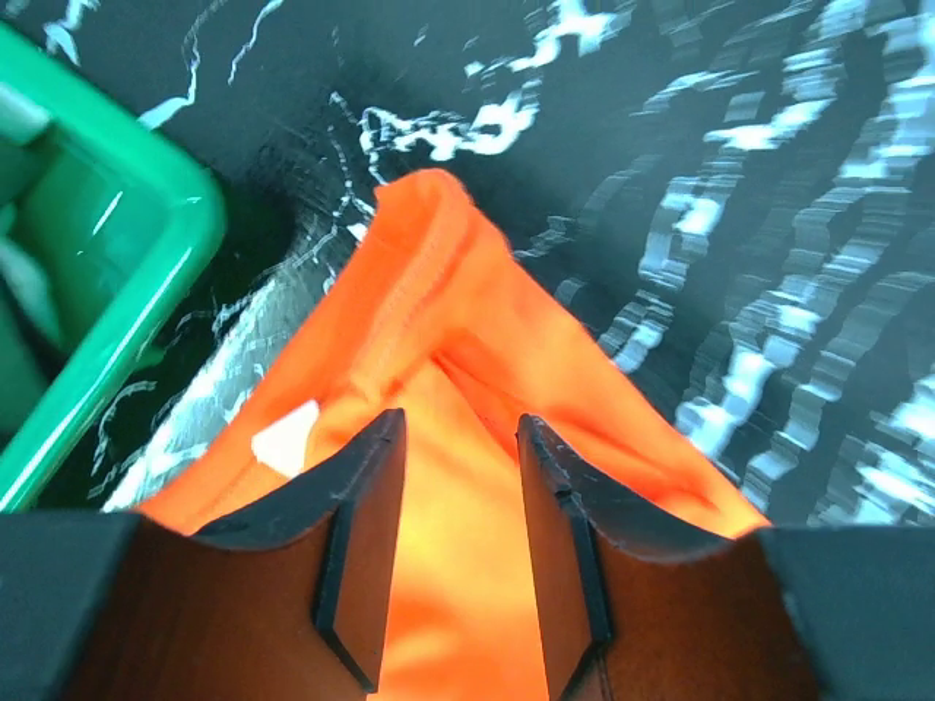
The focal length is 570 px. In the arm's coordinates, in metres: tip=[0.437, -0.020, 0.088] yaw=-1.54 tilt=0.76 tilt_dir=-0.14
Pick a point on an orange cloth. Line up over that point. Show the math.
Orange cloth: at (433, 327)
Spot straight below the gripper: (434, 386)
Gap right in the image ≈ -0.001 m
Gap up in the image ≈ 0.022 m
Image right, in the arm's axes = (cos(yaw), sin(yaw)) = (cos(-1.54), sin(-1.54)) = (0.031, -1.000)
Image up, in the arm's axes = (-sin(yaw), cos(yaw)) = (1.000, 0.031)
Move = gap right × image right + gap up × image up = -0.001 × (0.031, -1.000) + 0.022 × (1.000, 0.031) = (0.022, 0.002) m
New position = tip + move = (0.437, -0.020) + (0.022, 0.002) = (0.459, -0.018) m
Distance to move = √(0.022² + 0.002²) = 0.022 m
Lined up before moving (within 0.02 m)? 0.022 ≥ 0.02, so no
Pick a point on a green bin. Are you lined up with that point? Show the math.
Green bin: at (121, 215)
Spot straight below the gripper: (434, 386)
Gap right in the image ≈ -0.109 m
Gap up in the image ≈ 0.060 m
Image right, in the arm's axes = (cos(yaw), sin(yaw)) = (cos(-1.54), sin(-1.54)) = (0.031, -1.000)
Image up, in the arm's axes = (-sin(yaw), cos(yaw)) = (1.000, 0.031)
Move = gap right × image right + gap up × image up = -0.109 × (0.031, -1.000) + 0.060 × (1.000, 0.031) = (0.057, 0.111) m
New position = tip + move = (0.437, -0.020) + (0.057, 0.111) = (0.494, 0.091) m
Distance to move = √(0.057² + 0.111²) = 0.125 m
Lined up (within 0.02 m)? 0.125 ≥ 0.02, so no
